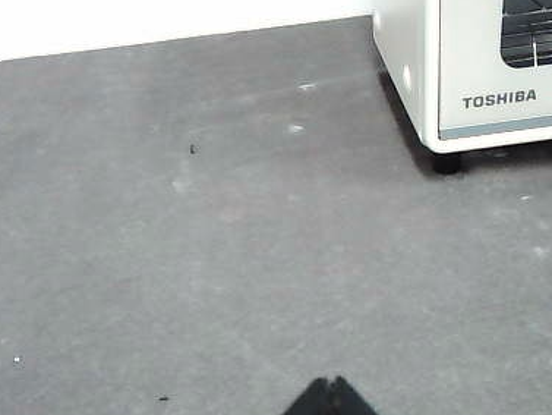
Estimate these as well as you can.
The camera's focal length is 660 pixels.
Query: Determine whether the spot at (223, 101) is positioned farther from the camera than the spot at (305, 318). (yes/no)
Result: yes
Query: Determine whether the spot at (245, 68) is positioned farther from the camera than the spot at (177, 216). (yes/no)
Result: yes
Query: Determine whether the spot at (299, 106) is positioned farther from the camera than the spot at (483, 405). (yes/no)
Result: yes
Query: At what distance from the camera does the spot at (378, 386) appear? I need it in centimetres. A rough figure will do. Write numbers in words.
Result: twenty-seven centimetres
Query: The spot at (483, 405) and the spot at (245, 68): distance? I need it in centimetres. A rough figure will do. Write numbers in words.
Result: forty-three centimetres
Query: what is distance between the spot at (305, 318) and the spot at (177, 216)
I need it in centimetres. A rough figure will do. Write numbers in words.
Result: thirteen centimetres
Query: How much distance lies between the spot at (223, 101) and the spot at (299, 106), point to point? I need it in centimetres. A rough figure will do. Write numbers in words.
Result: seven centimetres
